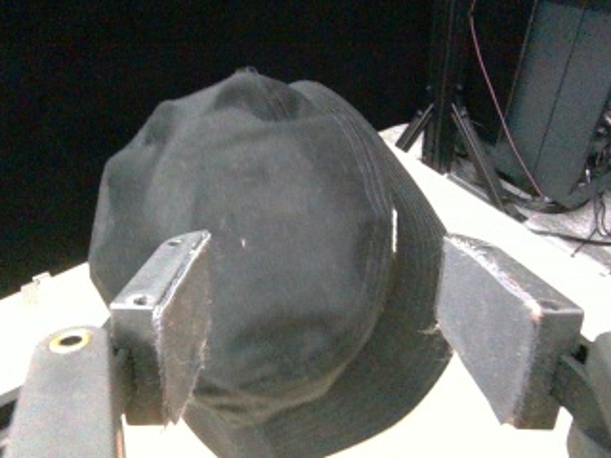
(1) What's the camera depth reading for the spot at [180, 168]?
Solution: 7.1 in.
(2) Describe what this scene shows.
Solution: A dark fabric hat with a brim rests on a white surface, between the two dark jaws of a gripper. Behind it is a black backdrop, with a dark stand and some cables off to the right.
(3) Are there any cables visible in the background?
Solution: Yes, on the right side.
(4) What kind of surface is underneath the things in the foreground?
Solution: They are on a white, table-like surface.
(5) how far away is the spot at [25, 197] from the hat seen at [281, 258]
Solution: 42.7 in.
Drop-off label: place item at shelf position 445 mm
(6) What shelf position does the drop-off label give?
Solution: The label gives a shelf position of 445 mm.
